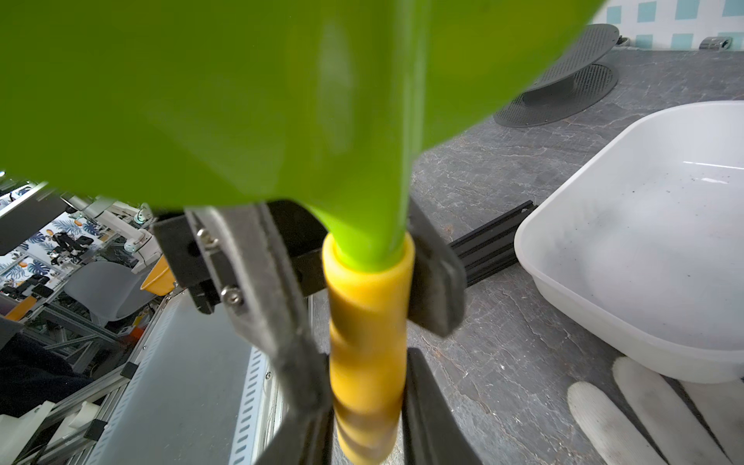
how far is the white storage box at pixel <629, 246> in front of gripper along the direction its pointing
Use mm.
168 mm
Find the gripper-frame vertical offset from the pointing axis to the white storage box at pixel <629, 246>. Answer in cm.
down: 4.9 cm
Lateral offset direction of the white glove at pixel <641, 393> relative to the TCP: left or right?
right
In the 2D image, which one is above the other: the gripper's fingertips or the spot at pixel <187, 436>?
the gripper's fingertips
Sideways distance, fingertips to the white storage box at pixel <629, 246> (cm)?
right: 26.7 cm
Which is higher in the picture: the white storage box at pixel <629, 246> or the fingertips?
the white storage box at pixel <629, 246>
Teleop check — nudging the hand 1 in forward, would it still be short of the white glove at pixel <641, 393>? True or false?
true
